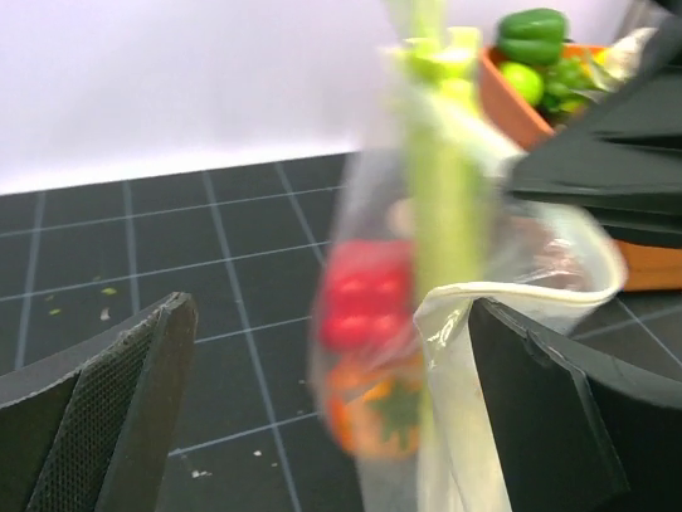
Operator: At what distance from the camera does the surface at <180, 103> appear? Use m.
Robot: 0.643 meters
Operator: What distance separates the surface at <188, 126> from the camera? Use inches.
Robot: 26.2 inches
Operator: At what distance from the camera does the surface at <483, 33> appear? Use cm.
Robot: 71.7 centimeters
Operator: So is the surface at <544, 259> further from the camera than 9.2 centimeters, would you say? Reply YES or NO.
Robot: YES
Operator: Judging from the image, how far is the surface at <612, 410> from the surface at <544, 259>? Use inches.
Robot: 3.8 inches
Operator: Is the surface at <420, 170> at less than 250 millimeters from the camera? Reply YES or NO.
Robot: YES
